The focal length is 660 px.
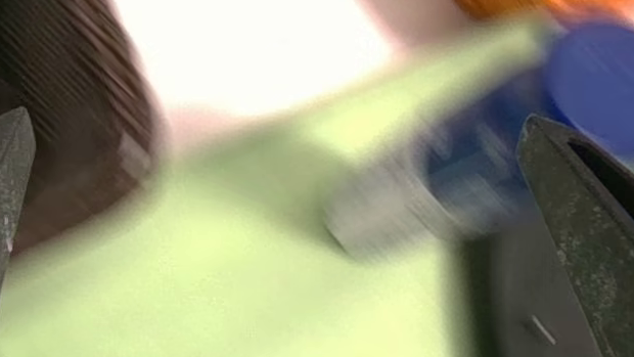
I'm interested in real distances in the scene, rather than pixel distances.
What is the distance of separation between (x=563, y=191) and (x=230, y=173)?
0.245 metres

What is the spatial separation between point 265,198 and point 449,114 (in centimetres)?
13.0

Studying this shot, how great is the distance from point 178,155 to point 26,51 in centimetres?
9.4

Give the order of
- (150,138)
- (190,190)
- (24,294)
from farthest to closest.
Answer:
(190,190), (24,294), (150,138)

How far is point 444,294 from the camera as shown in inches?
14.44

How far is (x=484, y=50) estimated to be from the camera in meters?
0.426

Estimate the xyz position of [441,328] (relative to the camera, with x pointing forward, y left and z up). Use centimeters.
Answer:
(36.0, -6.3, -7.8)

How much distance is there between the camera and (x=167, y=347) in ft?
1.007

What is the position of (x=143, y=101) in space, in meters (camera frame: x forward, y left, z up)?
(0.231, 0.063, 0.028)

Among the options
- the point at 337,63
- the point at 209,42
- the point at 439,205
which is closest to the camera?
the point at 439,205

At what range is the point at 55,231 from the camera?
21.3 centimetres

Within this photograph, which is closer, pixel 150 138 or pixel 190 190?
pixel 150 138

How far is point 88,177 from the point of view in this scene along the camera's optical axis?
0.225 m

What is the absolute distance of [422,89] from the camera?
40.1 centimetres

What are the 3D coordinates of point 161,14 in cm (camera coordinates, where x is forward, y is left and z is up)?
(35.6, 8.7, 9.1)

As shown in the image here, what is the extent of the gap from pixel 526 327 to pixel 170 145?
0.197 metres

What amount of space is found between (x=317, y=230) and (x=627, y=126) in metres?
0.180

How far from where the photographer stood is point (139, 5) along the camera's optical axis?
353 mm

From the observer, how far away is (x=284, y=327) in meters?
0.330

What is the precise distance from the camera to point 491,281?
0.346m

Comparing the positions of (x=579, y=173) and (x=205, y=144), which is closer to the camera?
(x=579, y=173)

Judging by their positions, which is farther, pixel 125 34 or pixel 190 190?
pixel 190 190

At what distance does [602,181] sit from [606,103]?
10.2 cm
